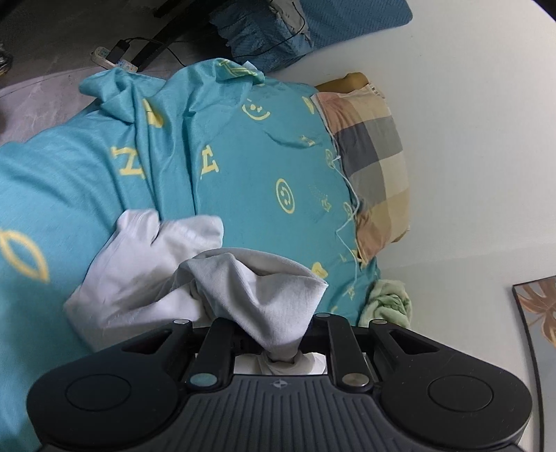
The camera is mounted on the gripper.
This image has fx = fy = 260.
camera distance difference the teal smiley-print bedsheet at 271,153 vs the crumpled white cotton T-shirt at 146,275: 30 centimeters
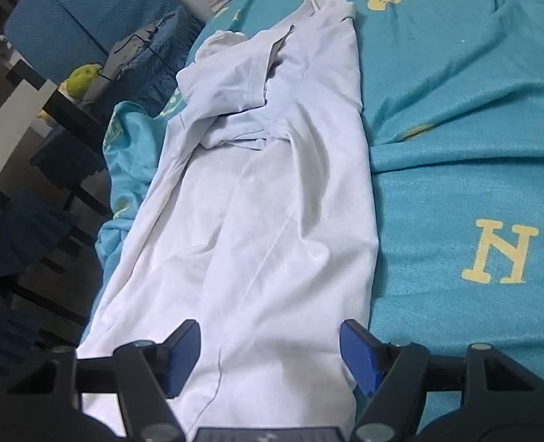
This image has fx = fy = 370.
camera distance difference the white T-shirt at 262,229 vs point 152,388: 18 centimeters
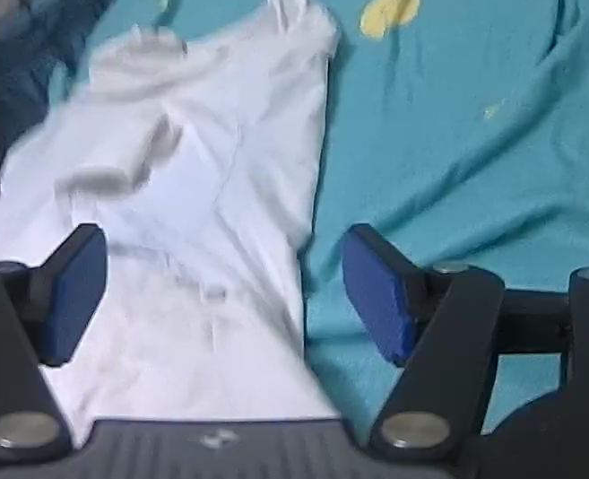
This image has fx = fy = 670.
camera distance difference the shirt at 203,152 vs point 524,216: 15 centimeters
